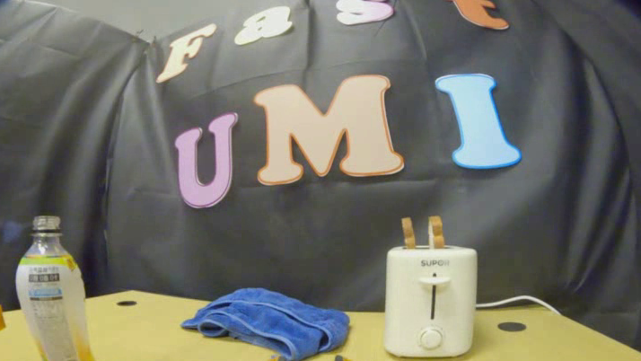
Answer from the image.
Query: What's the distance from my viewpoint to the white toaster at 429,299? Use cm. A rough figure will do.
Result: I'd say 34cm.
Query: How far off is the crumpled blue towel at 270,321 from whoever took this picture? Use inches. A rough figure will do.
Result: Close to 16in.
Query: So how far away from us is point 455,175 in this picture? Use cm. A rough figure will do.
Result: Approximately 68cm.
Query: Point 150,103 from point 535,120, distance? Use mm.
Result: Best guess: 1439mm.
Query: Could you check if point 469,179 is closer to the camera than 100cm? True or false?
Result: True.
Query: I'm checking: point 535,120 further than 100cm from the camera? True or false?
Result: False.
